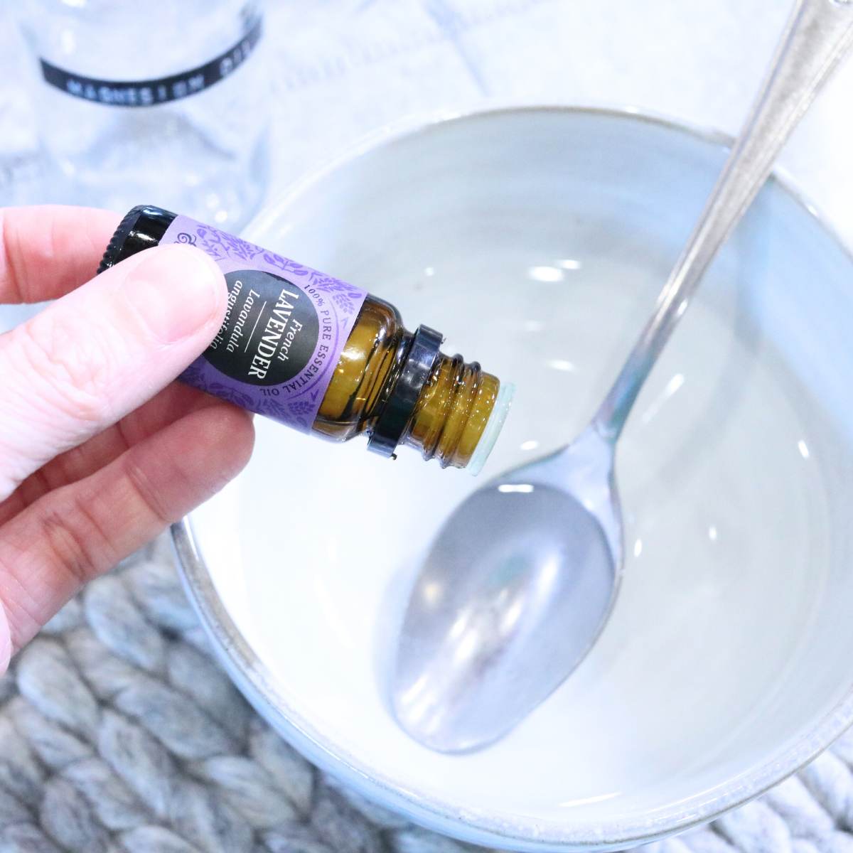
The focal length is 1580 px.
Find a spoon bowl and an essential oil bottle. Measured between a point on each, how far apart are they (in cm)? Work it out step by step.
Spoon bowl: at (504, 605), depth ≈ 26.8 cm
Essential oil bottle: at (327, 351), depth ≈ 21.9 cm
Gap across the image ≈ 4.9 cm
Depth gap = 26.8 - 21.9 = 4.9 cm
Distance = sqrt(gap across the image^2 + depth gap^2) = sqrt(4.9^2 + 4.9^2) = 6.9 cm
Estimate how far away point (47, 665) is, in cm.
26.0
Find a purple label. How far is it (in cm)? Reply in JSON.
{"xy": [269, 328], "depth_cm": 21.8}
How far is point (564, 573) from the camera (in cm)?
27.2
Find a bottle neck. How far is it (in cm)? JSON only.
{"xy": [452, 411], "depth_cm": 23.1}
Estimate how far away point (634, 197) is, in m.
0.29
